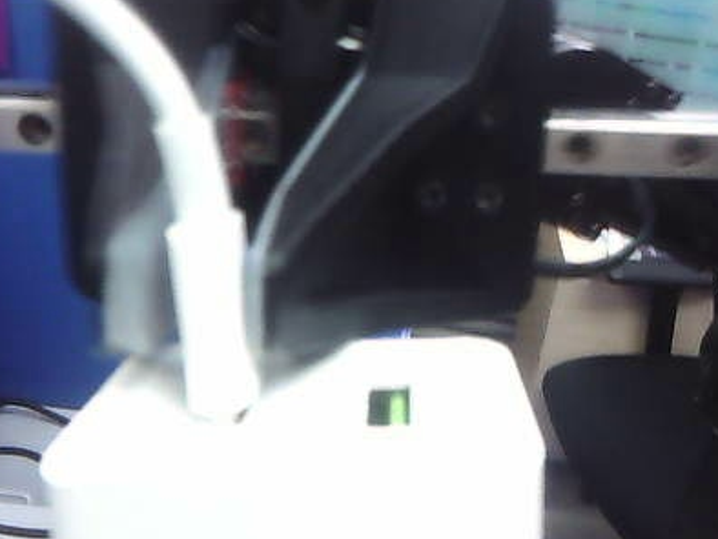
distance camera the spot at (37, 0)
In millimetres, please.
679 mm.
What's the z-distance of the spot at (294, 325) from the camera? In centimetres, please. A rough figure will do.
10 cm.
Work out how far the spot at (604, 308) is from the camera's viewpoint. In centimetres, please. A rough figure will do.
199 cm.
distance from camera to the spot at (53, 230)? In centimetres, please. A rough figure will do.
79 cm.
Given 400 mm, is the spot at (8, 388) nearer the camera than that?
No.
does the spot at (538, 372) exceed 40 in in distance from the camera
Yes.
